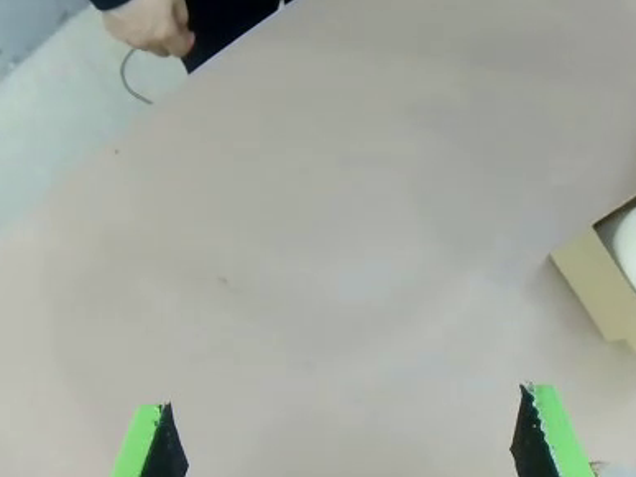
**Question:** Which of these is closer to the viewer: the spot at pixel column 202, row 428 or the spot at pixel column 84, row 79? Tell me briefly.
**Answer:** The spot at pixel column 202, row 428 is nearer.

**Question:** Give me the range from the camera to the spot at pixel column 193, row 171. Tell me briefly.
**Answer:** Maybe 19.2 in.

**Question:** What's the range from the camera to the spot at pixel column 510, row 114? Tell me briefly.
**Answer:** I'd estimate 18.5 in.

